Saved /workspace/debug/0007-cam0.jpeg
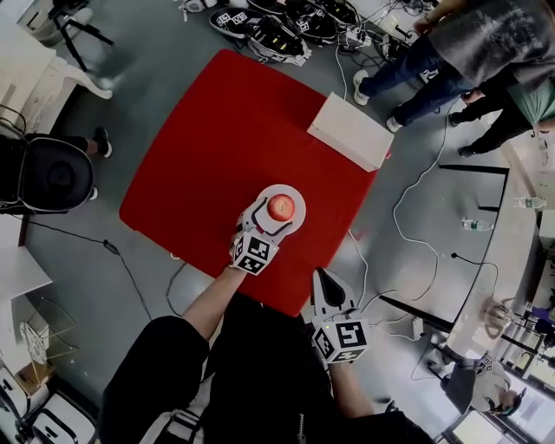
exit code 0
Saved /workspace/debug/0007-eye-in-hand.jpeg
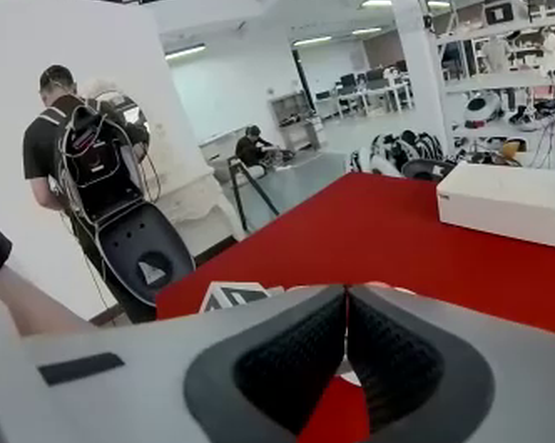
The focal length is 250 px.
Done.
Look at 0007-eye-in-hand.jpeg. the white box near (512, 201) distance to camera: 28 centimeters.
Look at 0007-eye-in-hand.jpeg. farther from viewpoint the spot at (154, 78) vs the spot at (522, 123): The spot at (154, 78).
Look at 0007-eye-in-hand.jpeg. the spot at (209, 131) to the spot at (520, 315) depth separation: 435 centimeters.
